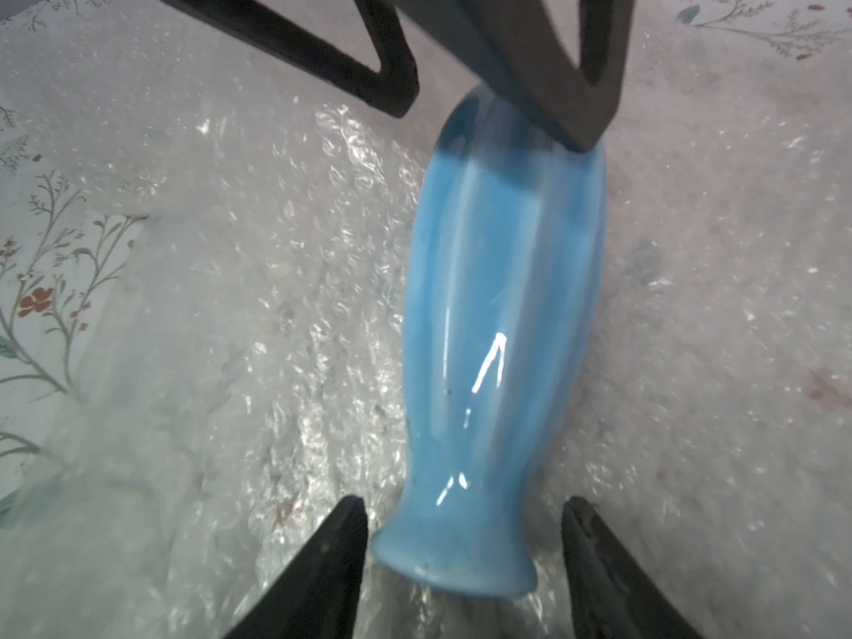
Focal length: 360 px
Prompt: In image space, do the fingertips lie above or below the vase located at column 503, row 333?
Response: Below.

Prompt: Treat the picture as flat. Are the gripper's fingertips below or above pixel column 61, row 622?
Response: Above.

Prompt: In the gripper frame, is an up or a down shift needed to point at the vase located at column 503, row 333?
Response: Up.

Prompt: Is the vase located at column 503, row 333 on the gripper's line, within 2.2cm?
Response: No.

